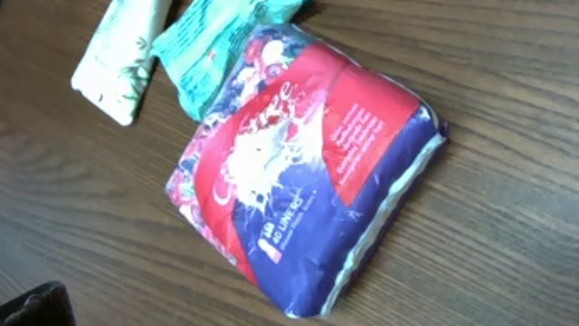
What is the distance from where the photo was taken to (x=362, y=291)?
327 mm

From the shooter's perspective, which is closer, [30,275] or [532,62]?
[532,62]

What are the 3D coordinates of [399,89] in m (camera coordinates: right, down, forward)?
(0.057, -0.038, 0.276)

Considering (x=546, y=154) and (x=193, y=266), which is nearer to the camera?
(x=546, y=154)

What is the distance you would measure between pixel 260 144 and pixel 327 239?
6.3 centimetres

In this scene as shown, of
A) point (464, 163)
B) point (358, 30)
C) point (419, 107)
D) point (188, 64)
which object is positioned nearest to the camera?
point (419, 107)

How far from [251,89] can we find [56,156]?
270 millimetres

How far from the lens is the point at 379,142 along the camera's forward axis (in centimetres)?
26.9

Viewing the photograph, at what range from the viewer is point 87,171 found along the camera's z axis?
47.6cm

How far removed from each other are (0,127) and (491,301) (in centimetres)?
48.9

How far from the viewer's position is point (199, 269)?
1.306 feet

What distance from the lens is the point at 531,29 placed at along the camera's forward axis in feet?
0.926

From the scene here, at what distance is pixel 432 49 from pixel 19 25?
17.33 inches

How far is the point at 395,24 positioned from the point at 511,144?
0.338 feet

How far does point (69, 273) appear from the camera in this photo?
477mm

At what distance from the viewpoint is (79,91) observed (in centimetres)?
49.4

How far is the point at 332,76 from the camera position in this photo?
0.938 ft

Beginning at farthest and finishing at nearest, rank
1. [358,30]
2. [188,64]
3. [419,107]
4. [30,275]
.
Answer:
1. [30,275]
2. [188,64]
3. [358,30]
4. [419,107]

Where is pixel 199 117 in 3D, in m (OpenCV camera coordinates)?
(-0.063, -0.033, 0.392)

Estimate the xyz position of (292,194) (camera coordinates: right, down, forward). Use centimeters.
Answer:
(0.2, 1.6, 29.1)

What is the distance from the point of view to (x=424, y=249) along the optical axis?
1.010 feet

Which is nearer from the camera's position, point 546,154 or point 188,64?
point 546,154

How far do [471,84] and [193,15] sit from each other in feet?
0.652
